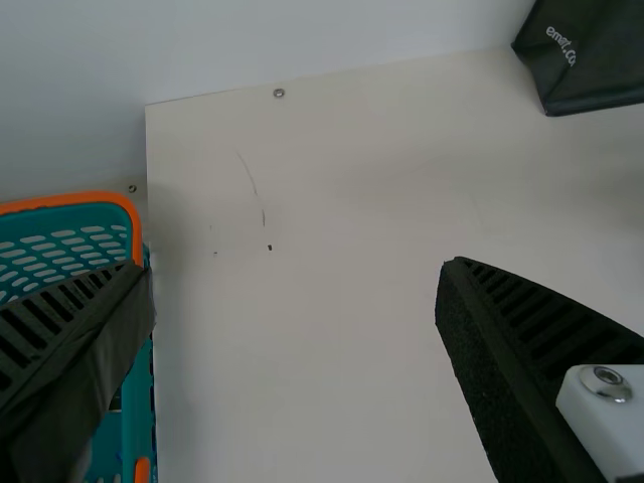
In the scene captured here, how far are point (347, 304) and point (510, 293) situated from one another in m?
0.301

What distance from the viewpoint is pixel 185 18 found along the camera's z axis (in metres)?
0.400

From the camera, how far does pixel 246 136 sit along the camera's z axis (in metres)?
0.469

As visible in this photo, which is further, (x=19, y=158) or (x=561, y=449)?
(x=19, y=158)

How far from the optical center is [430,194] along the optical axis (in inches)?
17.08

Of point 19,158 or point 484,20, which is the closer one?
point 484,20

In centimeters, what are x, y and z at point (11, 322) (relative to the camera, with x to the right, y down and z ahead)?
(-6.6, 1.8, 8.2)

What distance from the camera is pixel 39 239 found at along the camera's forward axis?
43.8cm

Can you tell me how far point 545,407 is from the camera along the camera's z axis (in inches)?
2.64

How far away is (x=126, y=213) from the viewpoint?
37.5 cm

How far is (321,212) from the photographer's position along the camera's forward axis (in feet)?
1.408

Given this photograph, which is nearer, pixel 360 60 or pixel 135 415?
pixel 135 415

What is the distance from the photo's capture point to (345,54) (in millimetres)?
482

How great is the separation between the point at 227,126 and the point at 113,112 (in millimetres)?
149

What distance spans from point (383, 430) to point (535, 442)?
0.316 m

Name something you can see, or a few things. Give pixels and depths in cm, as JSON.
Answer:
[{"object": "basket", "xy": [125, 424], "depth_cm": 29.6}]

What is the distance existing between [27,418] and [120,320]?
0.029 metres

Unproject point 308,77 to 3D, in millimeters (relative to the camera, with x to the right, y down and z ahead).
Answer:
(-17, -201, 500)
